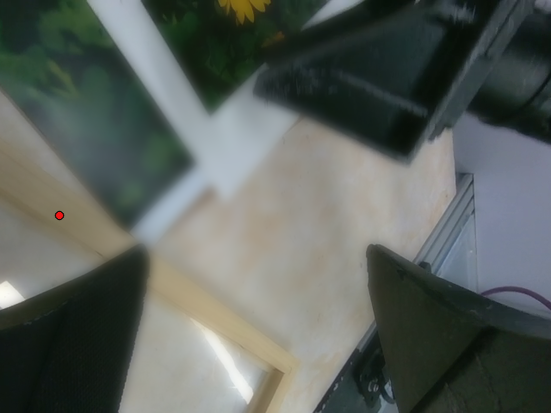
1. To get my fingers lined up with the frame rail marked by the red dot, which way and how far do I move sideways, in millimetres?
87 mm left
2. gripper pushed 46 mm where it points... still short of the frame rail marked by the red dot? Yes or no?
no
